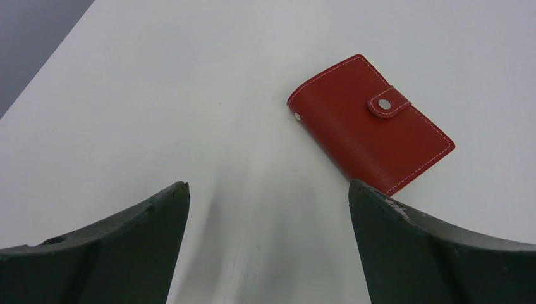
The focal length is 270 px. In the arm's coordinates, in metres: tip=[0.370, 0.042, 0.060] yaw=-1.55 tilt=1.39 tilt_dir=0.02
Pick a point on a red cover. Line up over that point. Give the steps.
Red cover: pixel (384, 142)
Where the gripper would land: (269, 213)
Error right in the picture ≈ 0.080 m
Error up in the picture ≈ 0.041 m
Picture right, in the arm's axes = (cos(yaw), sin(yaw)) = (cos(-1.55), sin(-1.55)) = (0.021, -1.000)
Picture up, in the arm's axes = (-sin(yaw), cos(yaw)) = (1.000, 0.021)
Move = error right · picture right + error up · picture up = 0.080 · (0.021, -1.000) + 0.041 · (1.000, 0.021) = (0.043, -0.079) m
Goal = tip + move = (0.370, 0.042) + (0.043, -0.079) = (0.413, -0.037) m
Distance to move = √(0.043² + (-0.079)²) = 0.090 m
Lined up before the move (within 0.02 m)? 0.090 ≥ 0.02, so no
